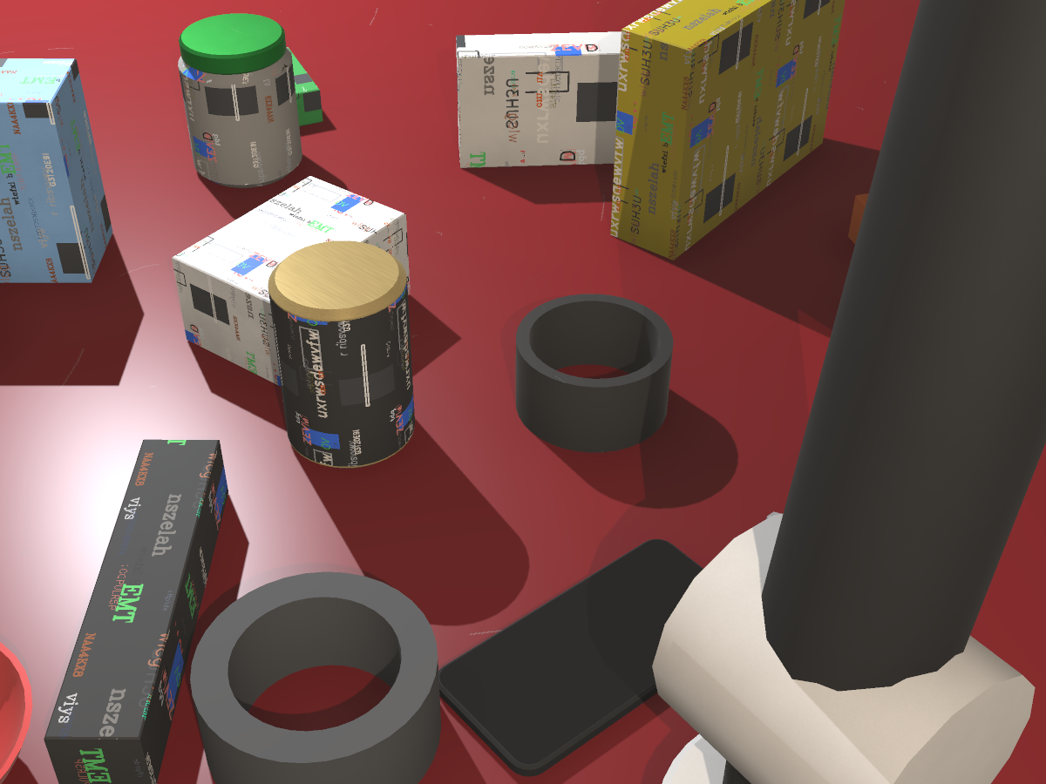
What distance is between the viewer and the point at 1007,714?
47.7 cm

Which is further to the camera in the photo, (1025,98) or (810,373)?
(810,373)

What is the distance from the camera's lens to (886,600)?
43.3 cm

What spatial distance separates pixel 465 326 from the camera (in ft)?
2.899

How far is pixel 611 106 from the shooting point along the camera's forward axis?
1.020 m

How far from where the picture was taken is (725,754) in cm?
50.3

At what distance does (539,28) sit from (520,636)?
731mm

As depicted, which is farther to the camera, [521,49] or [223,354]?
[521,49]

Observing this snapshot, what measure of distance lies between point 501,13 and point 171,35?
0.300 meters

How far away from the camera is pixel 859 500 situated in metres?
0.420

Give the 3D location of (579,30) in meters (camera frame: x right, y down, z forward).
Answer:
(0.051, -0.327, 1.241)

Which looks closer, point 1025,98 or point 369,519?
point 1025,98

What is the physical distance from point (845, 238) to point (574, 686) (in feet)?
1.496

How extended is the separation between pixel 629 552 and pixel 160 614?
0.238 metres

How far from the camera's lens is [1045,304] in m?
0.371

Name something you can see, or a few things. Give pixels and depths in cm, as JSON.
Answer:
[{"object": "jar", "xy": [240, 99], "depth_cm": 96.8}, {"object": "box", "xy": [716, 111], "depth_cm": 90.7}]

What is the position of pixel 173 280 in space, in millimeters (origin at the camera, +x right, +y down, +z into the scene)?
(-235, -75, 922)

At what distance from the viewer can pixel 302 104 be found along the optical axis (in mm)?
1084
